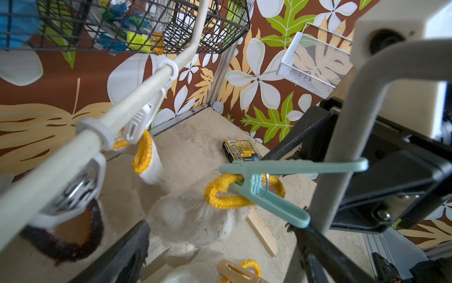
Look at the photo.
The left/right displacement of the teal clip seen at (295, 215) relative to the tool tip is 37 mm to the right.
